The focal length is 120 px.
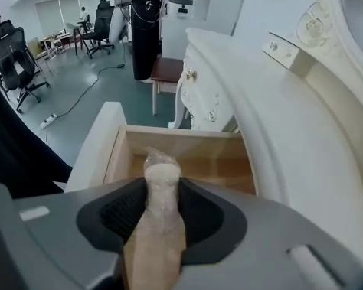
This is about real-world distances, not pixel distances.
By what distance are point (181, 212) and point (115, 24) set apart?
1.283 metres

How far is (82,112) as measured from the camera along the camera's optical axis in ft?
2.883

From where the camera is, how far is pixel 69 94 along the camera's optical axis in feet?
3.049

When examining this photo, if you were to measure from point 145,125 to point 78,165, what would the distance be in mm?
929

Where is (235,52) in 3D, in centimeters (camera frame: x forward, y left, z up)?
(22.4, -14.4, 21.9)

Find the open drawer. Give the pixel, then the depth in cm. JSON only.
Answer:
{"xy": [220, 161], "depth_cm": 22.3}

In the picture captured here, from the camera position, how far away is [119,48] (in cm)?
160.5

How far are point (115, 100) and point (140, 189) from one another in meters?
1.229

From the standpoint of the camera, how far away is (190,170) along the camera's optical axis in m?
0.207

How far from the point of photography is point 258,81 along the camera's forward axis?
0.507ft

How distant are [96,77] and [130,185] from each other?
1796 millimetres

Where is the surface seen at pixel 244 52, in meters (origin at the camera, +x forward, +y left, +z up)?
(0.246, -0.186, 0.248)

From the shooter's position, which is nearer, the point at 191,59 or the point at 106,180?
the point at 106,180

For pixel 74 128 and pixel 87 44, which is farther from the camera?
pixel 87 44

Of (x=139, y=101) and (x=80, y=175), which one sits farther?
(x=139, y=101)

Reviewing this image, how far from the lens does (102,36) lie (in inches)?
47.22

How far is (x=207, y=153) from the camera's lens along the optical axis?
203mm

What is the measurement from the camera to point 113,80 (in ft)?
3.769
